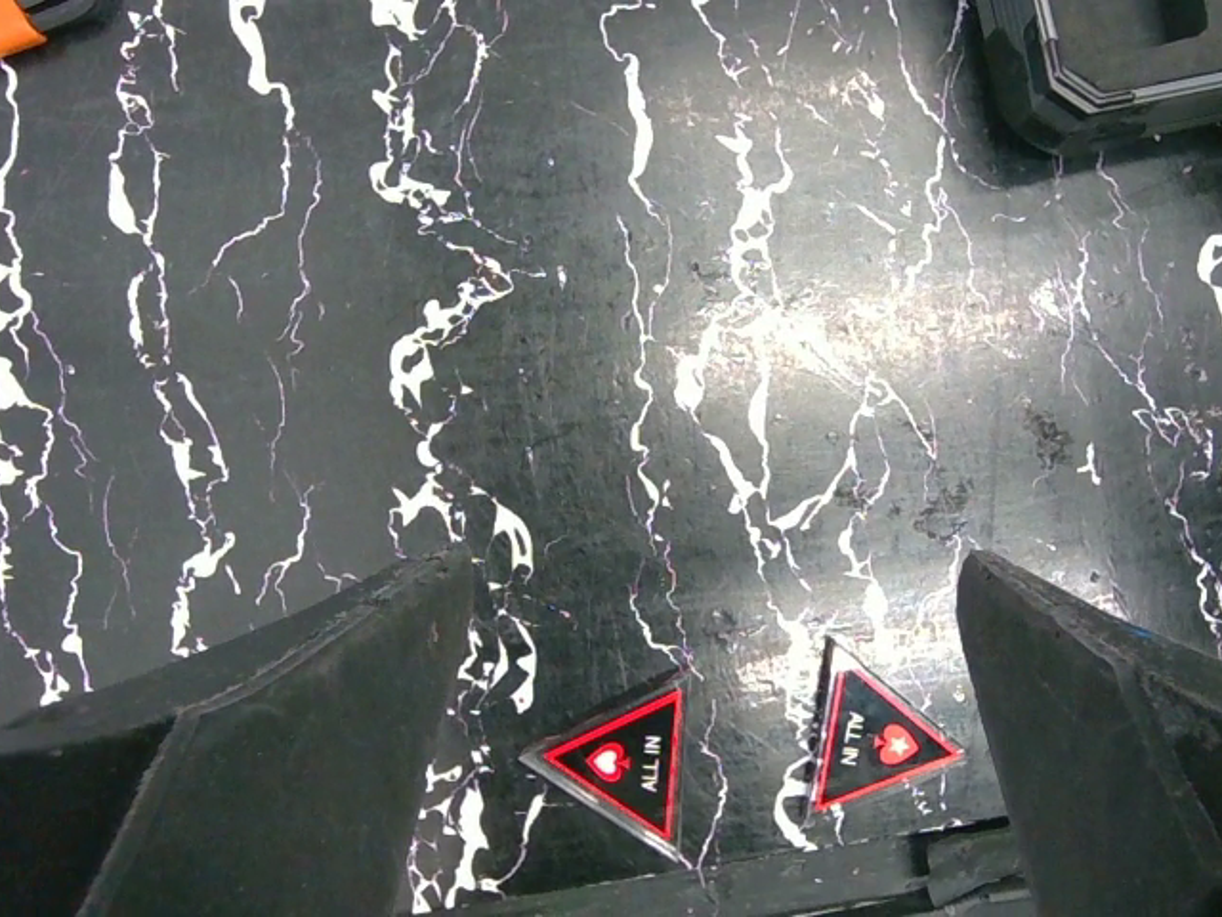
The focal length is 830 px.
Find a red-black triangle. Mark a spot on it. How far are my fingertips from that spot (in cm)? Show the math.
Where the fingertips would meet: pixel (710, 565), depth ≈ 14.9 cm
Red-black triangle: pixel (883, 744), depth ≈ 31.2 cm
Forward = object depth - fingertip depth = 31.2 - 14.9 = 16.3 cm
Right of the fingertips ≈ 6.3 cm
Down from the fingertips ≈ 8.7 cm
Straight-line distance = √(forward² + right² + down²) = √(16.3² + 6.3² + 8.7²) = 19.5 cm
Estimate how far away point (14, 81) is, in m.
0.309
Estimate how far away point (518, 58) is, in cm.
31.7
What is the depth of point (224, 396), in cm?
31.0
